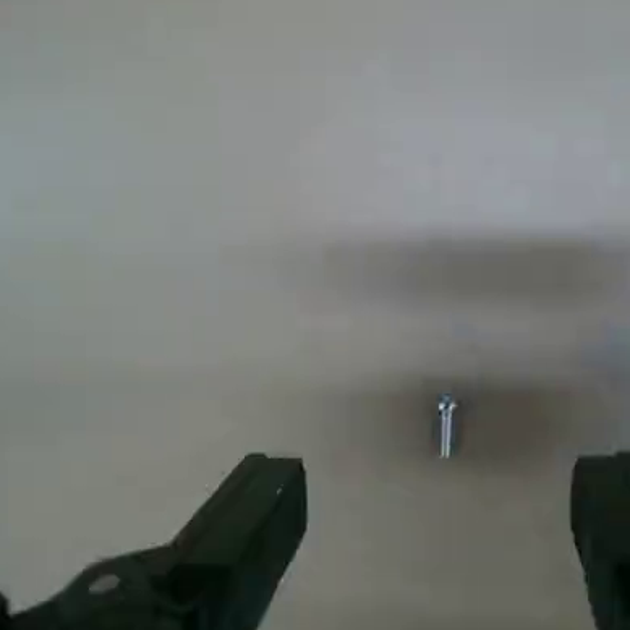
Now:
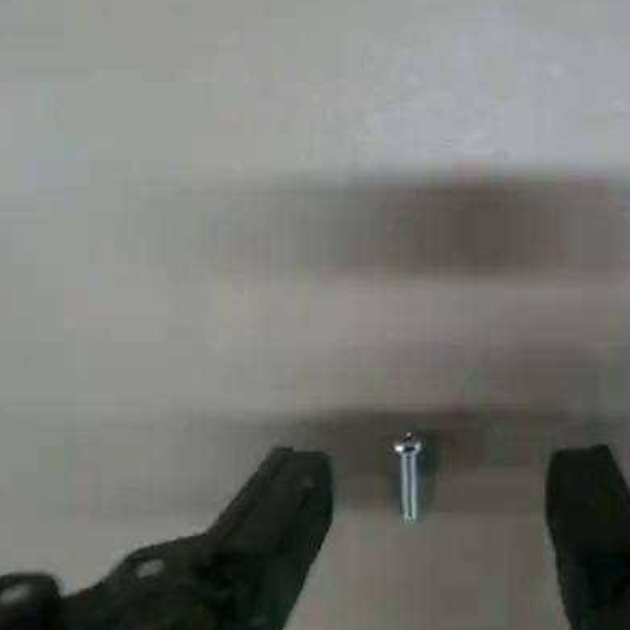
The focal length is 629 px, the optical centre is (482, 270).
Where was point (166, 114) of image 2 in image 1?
[306, 181]
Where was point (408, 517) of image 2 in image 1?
[442, 457]
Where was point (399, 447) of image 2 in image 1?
[440, 406]
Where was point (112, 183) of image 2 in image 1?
[268, 223]
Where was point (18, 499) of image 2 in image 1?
[186, 427]
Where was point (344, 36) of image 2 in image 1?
[420, 139]
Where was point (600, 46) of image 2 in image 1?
[578, 151]
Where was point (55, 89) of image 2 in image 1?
[239, 164]
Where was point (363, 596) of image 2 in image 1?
[410, 505]
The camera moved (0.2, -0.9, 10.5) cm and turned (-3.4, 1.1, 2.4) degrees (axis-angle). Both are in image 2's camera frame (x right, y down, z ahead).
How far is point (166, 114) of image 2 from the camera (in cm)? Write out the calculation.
Same point in image 1: (306, 181)
Lens distortion: small
Without the rotation = (306, 181) rotated by (3.4, -1.1, -2.4) degrees = (287, 150)
Disparity in x = 287 − 166 = 121 px
Pixels from centre = 287 − 482 = -195 px
Depth = (focal length × move right − pixels from centre × move ahead) / disparity = (629 × 0.2 − (-195) × 10.5) / 121 = (125.8 − (-2047.5)) / 121 = 2173.3 / 121 = 18.0 cm
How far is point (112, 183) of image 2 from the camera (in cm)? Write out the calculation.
Same point in image 1: (268, 223)
Lens distortion: small
Without the rotation = (268, 223) rotated by (3.4, -1.1, -2.4) degrees = (251, 194)
Disparity in x = 251 − 112 = 139 px
Pixels from centre = 251 − 482 = -231 px
Depth = (focal length × move right − pixels from centre × move ahead) / disparity = (629 × 0.2 − (-231) × 10.5) / 139 = (125.8 − (-2425.5)) / 139 = 2551.3 / 139 = 18.4 cm
